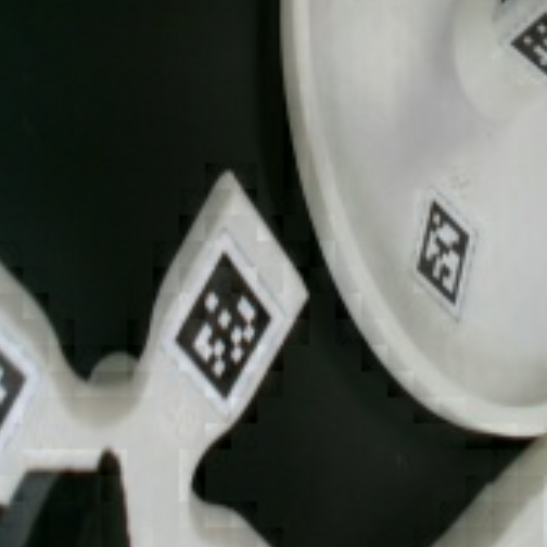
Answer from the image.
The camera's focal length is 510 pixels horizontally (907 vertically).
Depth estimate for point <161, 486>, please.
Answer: 15.4 centimetres from the camera.
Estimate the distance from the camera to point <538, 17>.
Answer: 18.1 centimetres or so.
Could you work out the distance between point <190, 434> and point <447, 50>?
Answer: Roughly 15.0 centimetres.
